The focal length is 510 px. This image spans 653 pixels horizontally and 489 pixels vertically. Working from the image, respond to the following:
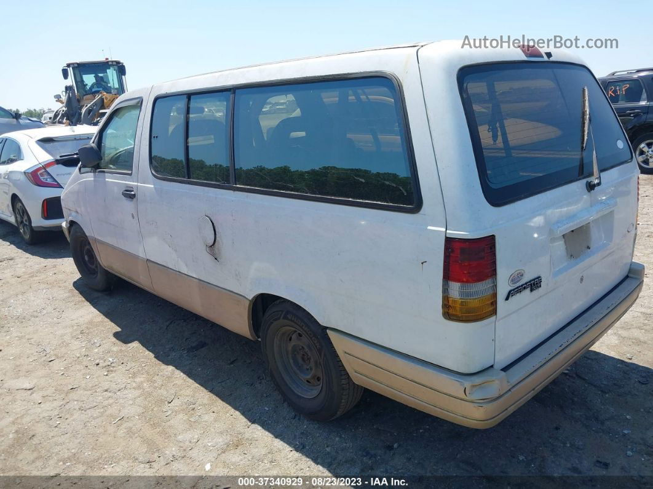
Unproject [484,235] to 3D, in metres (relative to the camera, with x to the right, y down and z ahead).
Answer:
(0.67, -0.04, 2.17)

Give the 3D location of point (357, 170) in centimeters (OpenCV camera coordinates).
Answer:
(16, -37, 259)

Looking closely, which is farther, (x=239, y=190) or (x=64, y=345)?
(x=64, y=345)

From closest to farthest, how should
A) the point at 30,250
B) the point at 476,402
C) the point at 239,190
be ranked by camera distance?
the point at 476,402
the point at 239,190
the point at 30,250

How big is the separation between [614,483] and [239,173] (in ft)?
8.78

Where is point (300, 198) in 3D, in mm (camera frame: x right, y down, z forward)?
(-141, -255, 2824)

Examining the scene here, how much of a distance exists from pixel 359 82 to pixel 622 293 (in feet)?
6.76

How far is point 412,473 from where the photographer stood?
2.76m

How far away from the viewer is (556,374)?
2658 millimetres

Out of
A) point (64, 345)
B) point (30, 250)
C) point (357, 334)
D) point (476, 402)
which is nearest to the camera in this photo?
point (476, 402)

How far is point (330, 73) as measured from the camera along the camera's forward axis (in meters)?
2.72

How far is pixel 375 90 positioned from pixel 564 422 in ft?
7.34

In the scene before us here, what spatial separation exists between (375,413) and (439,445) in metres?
0.48

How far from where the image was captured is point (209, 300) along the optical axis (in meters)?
3.68

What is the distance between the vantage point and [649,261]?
530 cm

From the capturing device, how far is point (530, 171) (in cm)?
251

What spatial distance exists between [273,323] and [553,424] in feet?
5.89

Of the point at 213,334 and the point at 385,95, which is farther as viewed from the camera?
the point at 213,334

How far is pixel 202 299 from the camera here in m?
3.76

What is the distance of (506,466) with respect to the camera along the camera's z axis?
2.76m

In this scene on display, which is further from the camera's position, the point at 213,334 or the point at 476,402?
the point at 213,334

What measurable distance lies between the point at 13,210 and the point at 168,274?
5.35 metres

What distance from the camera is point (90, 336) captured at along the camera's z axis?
4707 millimetres
